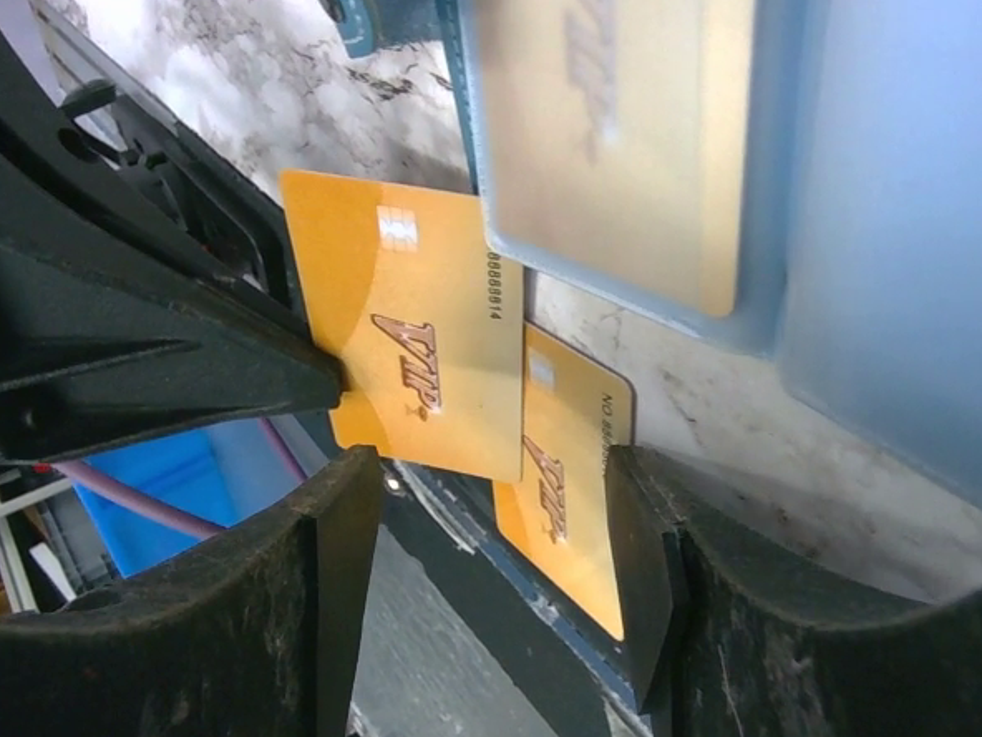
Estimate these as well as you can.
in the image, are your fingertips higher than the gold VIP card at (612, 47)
no
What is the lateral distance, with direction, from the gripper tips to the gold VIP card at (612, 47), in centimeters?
right: 1.9
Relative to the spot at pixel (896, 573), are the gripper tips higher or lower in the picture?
higher
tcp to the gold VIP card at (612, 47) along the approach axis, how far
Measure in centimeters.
1.5
